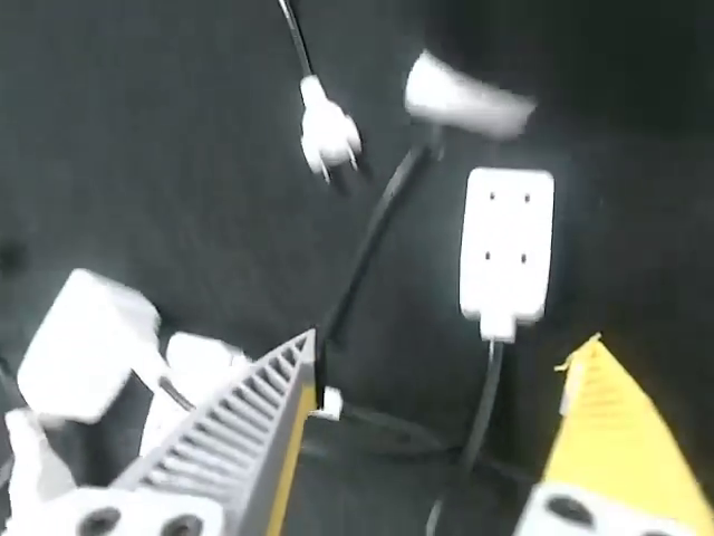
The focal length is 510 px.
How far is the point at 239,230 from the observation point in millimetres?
225

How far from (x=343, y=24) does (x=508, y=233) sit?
0.146m

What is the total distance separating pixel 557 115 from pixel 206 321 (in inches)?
6.87

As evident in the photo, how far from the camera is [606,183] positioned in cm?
20.8

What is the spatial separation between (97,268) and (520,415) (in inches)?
7.38

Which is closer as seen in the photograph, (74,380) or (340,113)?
(74,380)

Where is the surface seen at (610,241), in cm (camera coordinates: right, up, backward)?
(10.4, 0.8, -20.0)

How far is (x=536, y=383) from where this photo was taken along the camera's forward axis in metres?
0.184

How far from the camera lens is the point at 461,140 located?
0.736ft

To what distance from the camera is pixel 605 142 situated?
0.705 ft

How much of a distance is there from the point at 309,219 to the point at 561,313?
4.26 inches

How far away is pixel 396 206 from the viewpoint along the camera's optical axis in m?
0.217

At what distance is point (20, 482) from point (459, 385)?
15.5 centimetres

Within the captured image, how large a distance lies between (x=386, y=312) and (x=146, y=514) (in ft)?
0.459

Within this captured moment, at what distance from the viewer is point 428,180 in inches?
8.64

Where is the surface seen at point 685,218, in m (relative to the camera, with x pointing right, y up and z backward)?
(0.133, 0.017, -0.198)

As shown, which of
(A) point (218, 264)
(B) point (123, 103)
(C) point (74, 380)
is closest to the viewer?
(C) point (74, 380)

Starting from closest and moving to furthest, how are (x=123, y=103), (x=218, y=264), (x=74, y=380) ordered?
(x=74, y=380) → (x=218, y=264) → (x=123, y=103)

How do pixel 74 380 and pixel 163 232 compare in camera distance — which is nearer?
pixel 74 380

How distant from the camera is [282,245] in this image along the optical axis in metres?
0.219

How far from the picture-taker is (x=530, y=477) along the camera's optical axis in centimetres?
17.3

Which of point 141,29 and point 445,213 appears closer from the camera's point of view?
point 445,213

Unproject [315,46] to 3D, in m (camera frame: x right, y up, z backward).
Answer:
(-0.015, 0.108, -0.255)
